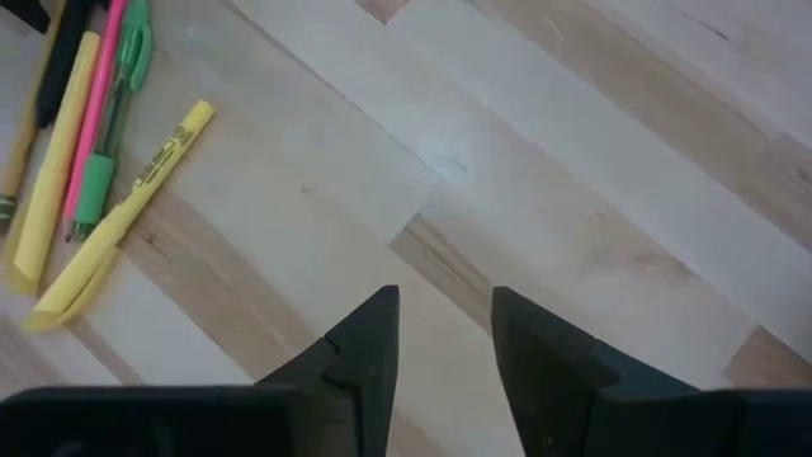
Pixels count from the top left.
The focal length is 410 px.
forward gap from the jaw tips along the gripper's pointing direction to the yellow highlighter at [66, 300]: 0.075m
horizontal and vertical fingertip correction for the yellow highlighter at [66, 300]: left by 0.173m and down by 0.044m
